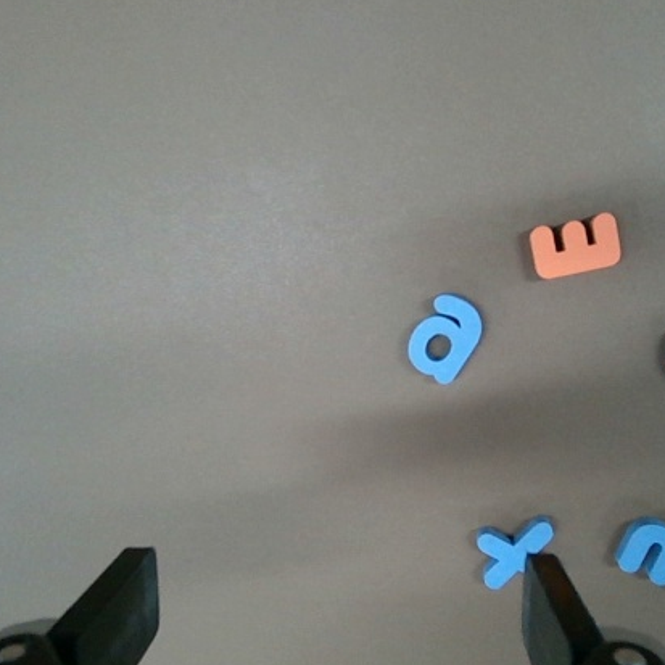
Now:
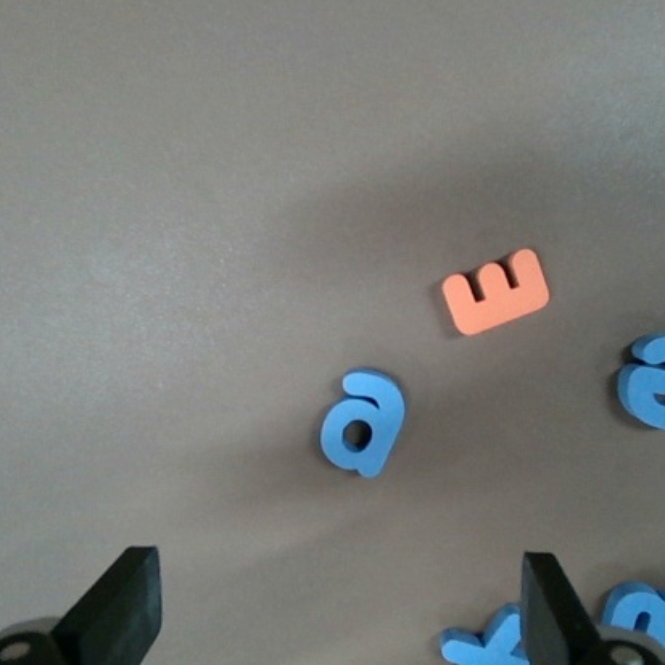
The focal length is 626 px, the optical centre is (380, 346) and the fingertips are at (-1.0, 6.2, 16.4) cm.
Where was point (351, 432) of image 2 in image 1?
[434, 344]
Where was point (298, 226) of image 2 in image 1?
[420, 169]
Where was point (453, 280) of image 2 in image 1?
[540, 231]
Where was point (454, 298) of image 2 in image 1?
[539, 246]
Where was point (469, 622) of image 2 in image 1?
[504, 524]
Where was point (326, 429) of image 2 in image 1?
[413, 338]
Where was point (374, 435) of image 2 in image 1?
[452, 349]
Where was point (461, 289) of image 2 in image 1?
[546, 239]
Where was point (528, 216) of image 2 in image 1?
[615, 186]
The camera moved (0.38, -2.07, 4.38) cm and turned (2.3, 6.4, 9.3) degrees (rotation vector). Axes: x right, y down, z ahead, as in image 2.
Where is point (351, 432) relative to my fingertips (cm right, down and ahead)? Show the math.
Match in image 1: (434, 344)
Lens distortion: small
With the camera's turn undone = (434, 344) rotated by (-2.3, -6.4, -9.3) degrees = (365, 366)
Parallax in y = 366 - 432 = -66 px
Pixels from centre = 366 - 346 = 20 px
Depth = (focal length × move down - pixels from centre × move ahead) / parallax = (626 × (-2.07) - 20 × 4.38) / (-66) = (-1295.82 - 87.6) / (-66) = -1383.42 / (-66) = 21.0 cm
Right of the camera = (x - centre x) × depth / focal length = (351 - 380) × 21.0 / 626 = -1.0 cm
Down from the camera = (y - centre y) × depth / focal length = (432 - 346) × 21.0 / 626 = 2.9 cm
Offset = (right, down, depth) - fingertips = (-1.0, 2.9, 21.0) - (-1.0, 6.2, 16.4) = (0.0, -3.3, 4.6) cm
Between the fingers? no
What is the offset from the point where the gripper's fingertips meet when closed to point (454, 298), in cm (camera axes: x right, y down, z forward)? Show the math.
Match in image 1: (539, 246)
Lens distortion: small
With the camera's turn undone = (539, 246) rotated by (-2.3, -6.4, -9.3) degrees = (450, 255)
Parallax in y = 255 - 298 = -43 px
Pixels from centre = 255 - 346 = -91 px
Depth = (focal length × move down - pixels from centre × move ahead) / parallax = (626 × (-2.07) - (-91) × 4.38) / (-43) = (-1295.82 - (-398.58)) / (-43) = -897.24 / (-43) = 20.9 cm
Right of the camera = (x - centre x) × depth / focal length = (454 - 380) × 20.9 / 626 = 2.5 cm
Down from the camera = (y - centre y) × depth / focal length = (298 - 346) × 20.9 / 626 = -1.6 cm
Offset = (right, down, depth) - fingertips = (2.5, -1.6, 20.9) - (-1.0, 6.2, 16.4) = (3.5, -7.8, 4.5) cm
Between the fingers? no
